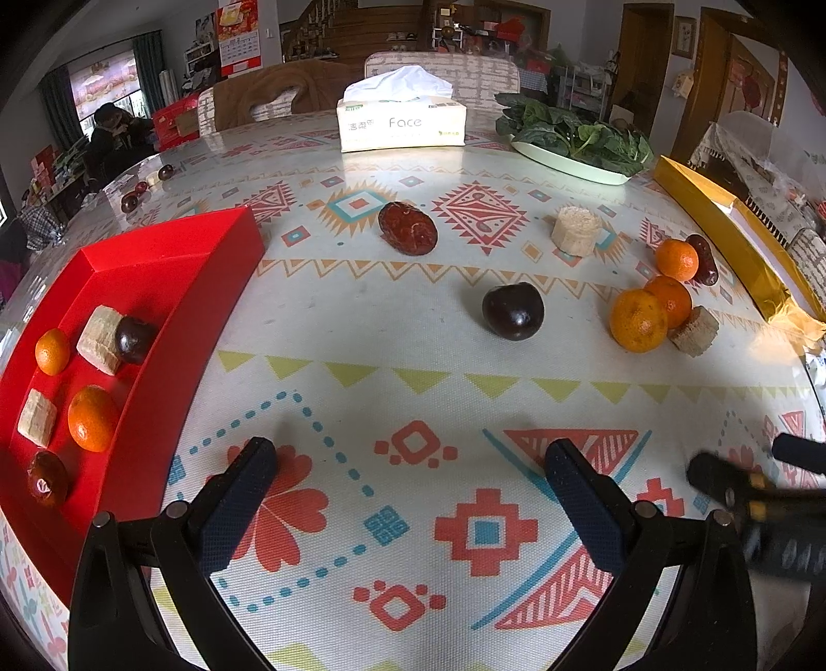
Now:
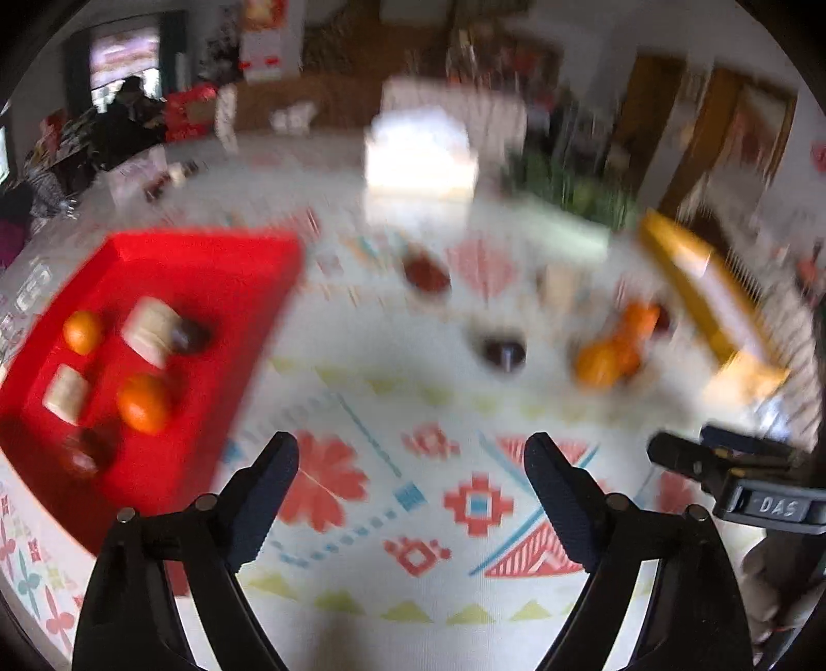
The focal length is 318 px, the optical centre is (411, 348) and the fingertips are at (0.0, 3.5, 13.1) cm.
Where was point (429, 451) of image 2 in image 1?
[413, 461]
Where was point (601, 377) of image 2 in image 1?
[644, 335]
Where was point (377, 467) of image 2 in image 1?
[343, 486]
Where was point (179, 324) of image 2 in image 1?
[127, 327]
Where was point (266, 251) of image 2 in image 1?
[213, 230]
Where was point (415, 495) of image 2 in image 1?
[394, 523]
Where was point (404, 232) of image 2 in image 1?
[386, 192]
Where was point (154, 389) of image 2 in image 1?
[97, 402]
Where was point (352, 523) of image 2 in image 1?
[310, 562]
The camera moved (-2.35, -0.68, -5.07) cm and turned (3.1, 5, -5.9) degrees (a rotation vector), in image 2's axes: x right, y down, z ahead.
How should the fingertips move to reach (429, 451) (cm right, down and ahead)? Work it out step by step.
Match in image 1: (413, 461)
Lens distortion: small
Corrected for the turn = (413, 461) rotated by (-3.1, -5, 5.9) degrees = (372, 480)
Parallax in x = 372 − 429 = -57 px
Pixels from centre = 372 − 411 = -39 px
Depth = (focal length × move right − pixels from centre × move ahead) / parallax = (318 × (-2.35) − (-39) × (-5.07)) / (-57) = (-747.3 − 197.73) / (-57) = -945.03 / (-57) = 16.6 cm
Right of the camera ≈ 1.0 cm
Down from the camera ≈ 5.6 cm
Offset = (right, down, depth) − fingertips = (1.0, 5.6, 16.6) − (0.0, 3.5, 13.1) = (1.0, 2.1, 3.5) cm
Between the fingers? no
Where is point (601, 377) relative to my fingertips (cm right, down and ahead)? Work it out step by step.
Match in image 1: (644, 335)
Lens distortion: too large to triangulate
Depth by eye ≈ 18.4 cm
Right of the camera ≈ 12.6 cm
Down from the camera ≈ 1.9 cm
Offset = (right, down, depth) − fingertips = (12.6, 1.9, 18.4) − (0.0, 3.5, 13.1) = (12.6, -1.6, 5.3) cm
Between the fingers? no
